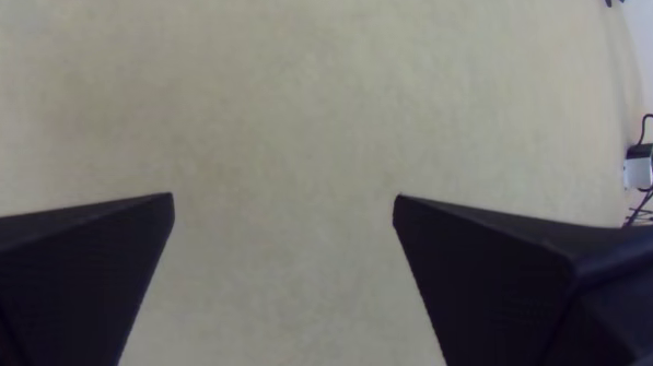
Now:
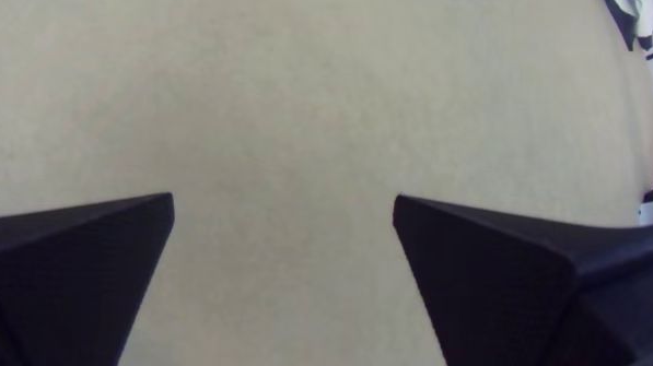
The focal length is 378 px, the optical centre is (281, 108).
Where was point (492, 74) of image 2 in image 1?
[505, 65]
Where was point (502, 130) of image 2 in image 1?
[516, 123]
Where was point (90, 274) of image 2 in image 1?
on the gripper
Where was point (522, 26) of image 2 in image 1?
[525, 4]
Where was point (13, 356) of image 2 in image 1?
on the gripper
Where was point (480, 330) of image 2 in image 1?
on the gripper
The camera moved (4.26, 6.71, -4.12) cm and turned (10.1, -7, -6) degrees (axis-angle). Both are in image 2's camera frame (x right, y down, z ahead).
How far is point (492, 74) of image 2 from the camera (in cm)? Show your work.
In image 1: (505, 65)
Lens distortion: too large to triangulate
Depth ~ 31.7 cm
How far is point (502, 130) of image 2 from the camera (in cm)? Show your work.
In image 1: (516, 123)
Lens distortion: too large to triangulate
Depth ~ 30.3 cm
